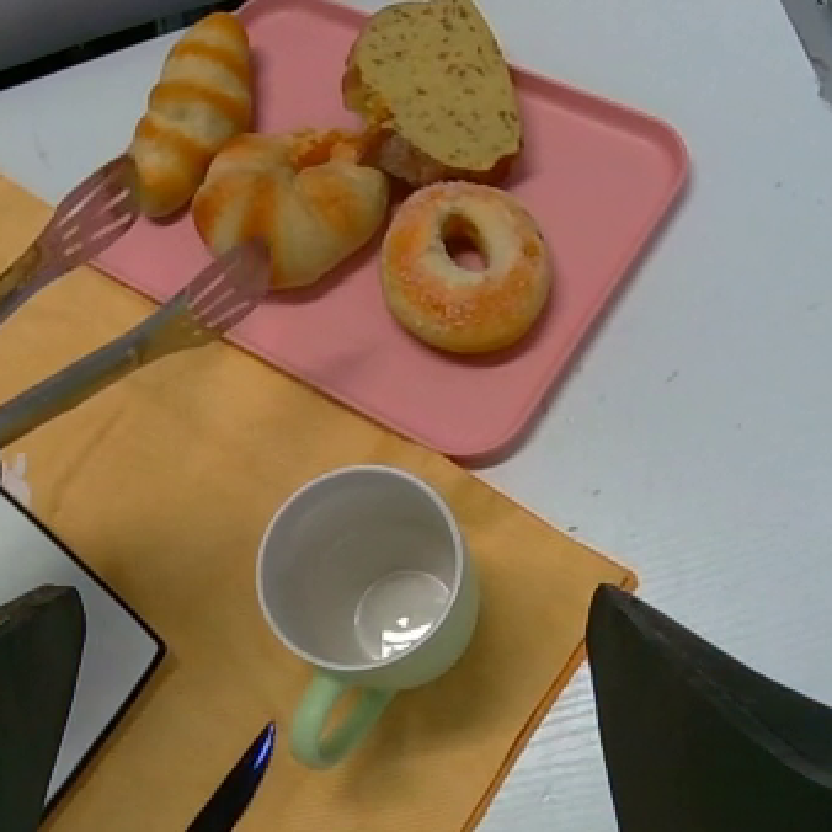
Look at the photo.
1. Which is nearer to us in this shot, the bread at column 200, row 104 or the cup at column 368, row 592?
The cup.
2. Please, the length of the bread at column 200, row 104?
About 0.130 m.
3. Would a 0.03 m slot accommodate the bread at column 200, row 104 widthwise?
No.
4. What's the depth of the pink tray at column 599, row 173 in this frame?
About 0.518 m.
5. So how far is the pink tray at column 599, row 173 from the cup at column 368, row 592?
About 0.260 m.
